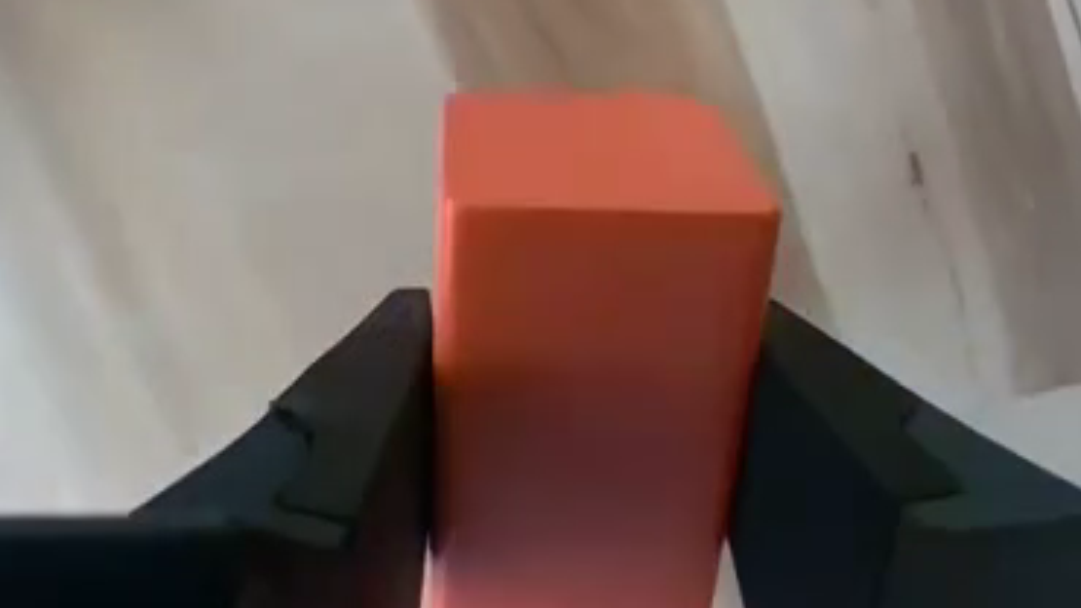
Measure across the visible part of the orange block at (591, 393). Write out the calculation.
Actual size ≈ 2.8 cm
Opposite edges: (435, 387), (747, 399)
Size in the image = √((747 - 435)² + (399 - 387)²) = 312 px
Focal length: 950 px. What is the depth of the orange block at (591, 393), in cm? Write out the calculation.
Distance = focal length × actual size / size in the image = 950 × 2.8 / 312 = 8.5 cm
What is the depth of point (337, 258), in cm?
16.0
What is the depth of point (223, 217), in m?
0.161
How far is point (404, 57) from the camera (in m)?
0.154
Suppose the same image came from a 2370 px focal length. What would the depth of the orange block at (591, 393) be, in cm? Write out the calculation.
Distance = focal length × actual size / size in the image = 2370 × 2.8 / 312 = 21.3 cm
